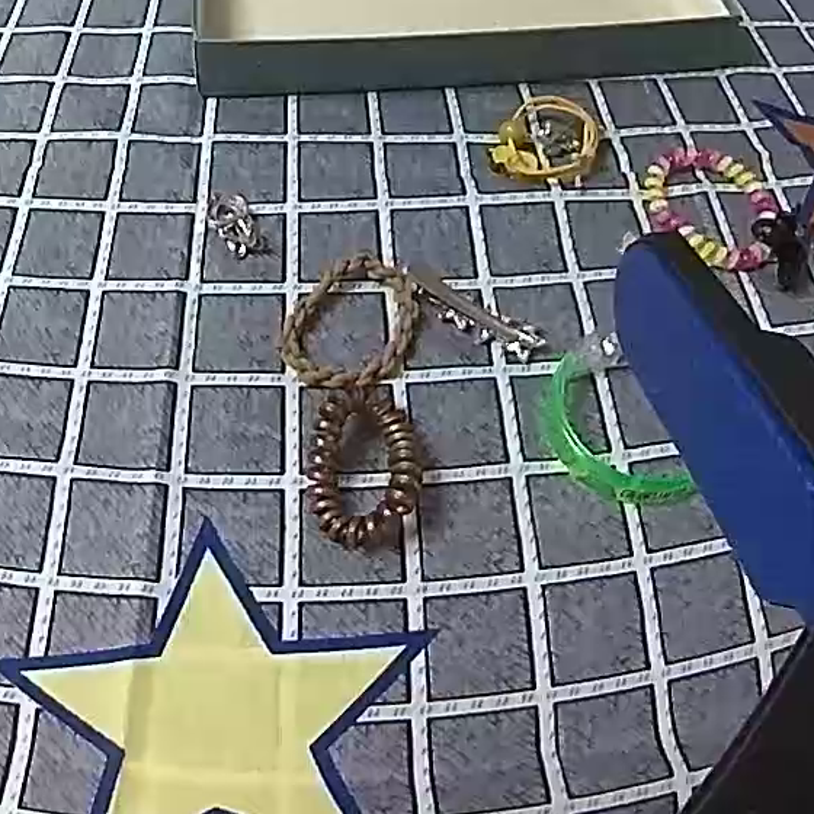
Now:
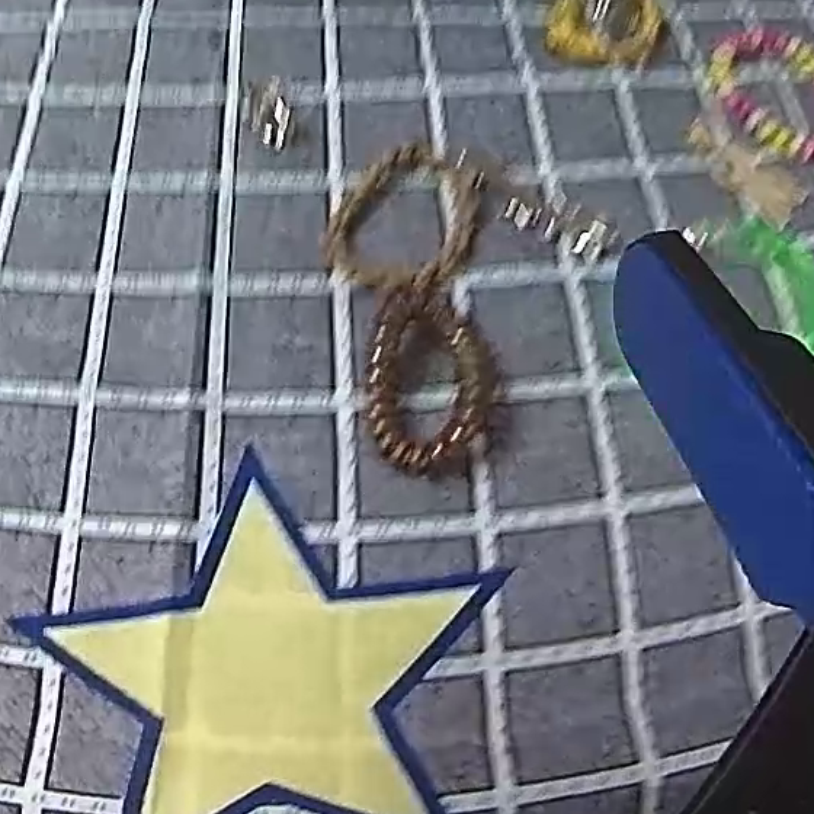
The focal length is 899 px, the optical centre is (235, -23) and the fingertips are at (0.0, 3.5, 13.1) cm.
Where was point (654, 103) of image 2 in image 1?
[590, 216]
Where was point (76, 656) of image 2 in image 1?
[49, 695]
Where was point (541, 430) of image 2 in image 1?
[468, 512]
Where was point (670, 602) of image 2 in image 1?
[583, 664]
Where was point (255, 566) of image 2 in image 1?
[209, 621]
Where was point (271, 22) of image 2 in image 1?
[239, 141]
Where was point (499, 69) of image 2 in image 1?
[446, 186]
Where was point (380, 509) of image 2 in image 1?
[320, 576]
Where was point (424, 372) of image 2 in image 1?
[362, 458]
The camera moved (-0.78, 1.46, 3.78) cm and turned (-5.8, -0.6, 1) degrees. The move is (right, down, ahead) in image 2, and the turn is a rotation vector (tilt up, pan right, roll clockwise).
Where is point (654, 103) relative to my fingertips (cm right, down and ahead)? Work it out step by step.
Match in image 1: (590, 216)
Lens distortion: too large to triangulate
Depth by eye ≈ 33.0 cm
Right of the camera ≈ 16.8 cm
Down from the camera ≈ 5.0 cm
Offset = (right, down, depth) - fingertips = (16.8, 5.0, 33.0) - (0.0, 3.5, 13.1) = (16.8, 1.5, 19.9) cm
Between the fingers? no
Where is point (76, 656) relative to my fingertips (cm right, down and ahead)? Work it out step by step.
Match in image 1: (49, 695)
Lens distortion: too large to triangulate
Depth by eye ≈ 18.7 cm
Right of the camera ≈ -4.3 cm
Down from the camera ≈ 18.1 cm
Offset = (right, down, depth) - fingertips = (-4.3, 18.1, 18.7) - (0.0, 3.5, 13.1) = (-4.3, 14.6, 5.6) cm
Between the fingers? no
